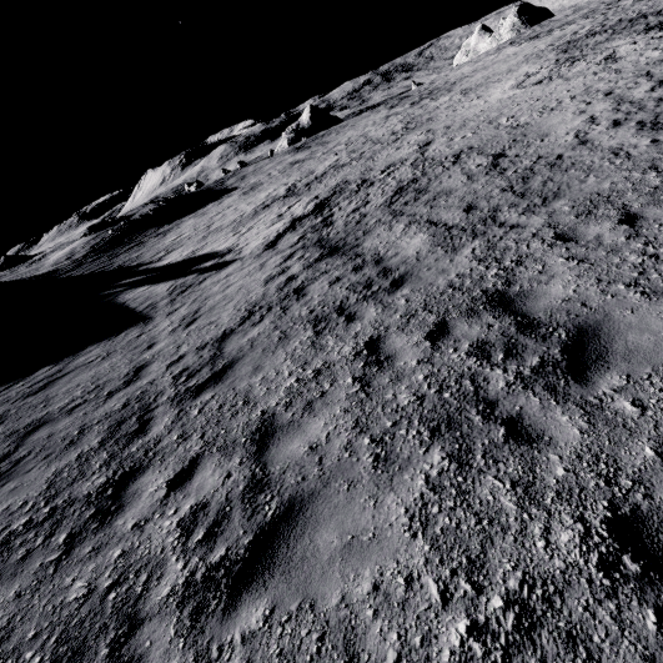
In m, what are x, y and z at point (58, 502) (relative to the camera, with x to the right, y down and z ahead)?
(-3.85, 2.40, 5.63)

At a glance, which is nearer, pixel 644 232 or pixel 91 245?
pixel 644 232

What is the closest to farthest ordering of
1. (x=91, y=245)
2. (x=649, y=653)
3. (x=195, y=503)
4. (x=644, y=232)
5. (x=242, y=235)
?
1. (x=649, y=653)
2. (x=195, y=503)
3. (x=644, y=232)
4. (x=242, y=235)
5. (x=91, y=245)

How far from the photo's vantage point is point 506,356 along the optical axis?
16.7 ft

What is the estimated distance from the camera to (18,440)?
786cm

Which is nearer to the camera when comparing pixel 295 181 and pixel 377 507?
pixel 377 507

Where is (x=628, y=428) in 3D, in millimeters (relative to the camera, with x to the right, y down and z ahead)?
(2714, 886, 3643)

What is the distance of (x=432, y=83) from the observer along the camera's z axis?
6097 centimetres

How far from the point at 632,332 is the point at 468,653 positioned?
3.96 meters

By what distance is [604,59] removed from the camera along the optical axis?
2024 centimetres

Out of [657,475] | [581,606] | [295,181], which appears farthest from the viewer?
[295,181]

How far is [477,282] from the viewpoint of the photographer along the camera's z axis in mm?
7094

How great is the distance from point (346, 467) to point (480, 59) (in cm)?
7546

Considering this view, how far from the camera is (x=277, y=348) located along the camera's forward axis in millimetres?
7588

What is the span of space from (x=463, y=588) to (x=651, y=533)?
1396 mm

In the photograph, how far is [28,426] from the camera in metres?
8.30

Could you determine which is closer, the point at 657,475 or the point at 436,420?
the point at 657,475

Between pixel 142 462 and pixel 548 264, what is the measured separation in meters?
7.16

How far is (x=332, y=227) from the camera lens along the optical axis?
47.5 feet

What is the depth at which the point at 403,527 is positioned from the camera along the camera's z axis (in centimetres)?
355

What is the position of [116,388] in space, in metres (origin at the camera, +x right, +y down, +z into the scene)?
(-4.63, 1.23, 8.62)

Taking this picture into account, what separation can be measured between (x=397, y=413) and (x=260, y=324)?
4938 millimetres

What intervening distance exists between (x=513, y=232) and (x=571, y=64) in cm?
2260
